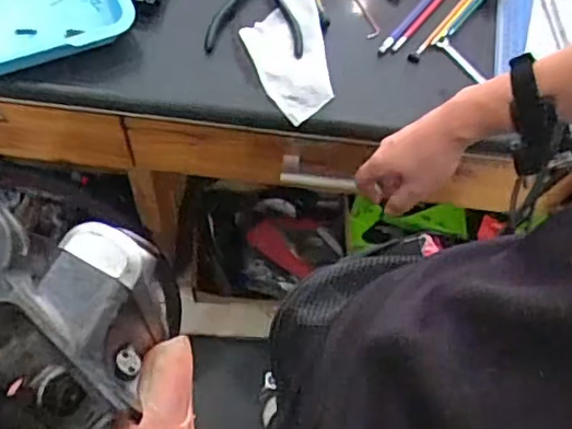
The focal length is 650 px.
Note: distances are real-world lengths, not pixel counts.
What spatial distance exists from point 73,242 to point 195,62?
0.629m

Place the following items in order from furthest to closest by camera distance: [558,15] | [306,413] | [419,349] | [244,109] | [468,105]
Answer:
[558,15] > [244,109] > [468,105] > [306,413] > [419,349]

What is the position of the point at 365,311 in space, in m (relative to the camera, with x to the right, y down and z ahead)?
(0.051, 0.062, 0.429)

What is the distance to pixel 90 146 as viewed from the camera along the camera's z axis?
33.16 inches

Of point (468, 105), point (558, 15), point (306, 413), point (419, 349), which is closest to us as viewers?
point (419, 349)

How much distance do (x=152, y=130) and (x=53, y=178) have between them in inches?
15.92

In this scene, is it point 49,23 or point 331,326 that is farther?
point 49,23

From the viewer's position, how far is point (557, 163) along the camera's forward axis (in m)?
0.593

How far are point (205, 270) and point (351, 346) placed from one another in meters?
0.835

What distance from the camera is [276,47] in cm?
71.7

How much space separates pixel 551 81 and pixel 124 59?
437mm

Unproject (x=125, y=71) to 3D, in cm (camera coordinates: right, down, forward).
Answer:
(-17.7, -15.7, 69.7)

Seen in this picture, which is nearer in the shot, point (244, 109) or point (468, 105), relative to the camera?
point (468, 105)

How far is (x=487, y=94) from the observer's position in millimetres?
574

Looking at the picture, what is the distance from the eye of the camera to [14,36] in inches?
27.12

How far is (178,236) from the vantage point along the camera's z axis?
4.223 ft

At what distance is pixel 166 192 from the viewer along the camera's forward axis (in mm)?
1216

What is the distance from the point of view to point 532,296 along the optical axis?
0.289m

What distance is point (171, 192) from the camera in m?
1.226

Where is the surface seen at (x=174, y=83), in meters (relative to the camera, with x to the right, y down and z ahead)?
(-0.123, -0.143, 0.699)

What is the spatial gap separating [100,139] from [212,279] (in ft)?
1.521

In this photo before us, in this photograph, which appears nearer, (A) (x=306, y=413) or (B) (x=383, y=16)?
(A) (x=306, y=413)

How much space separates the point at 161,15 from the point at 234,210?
2.113ft
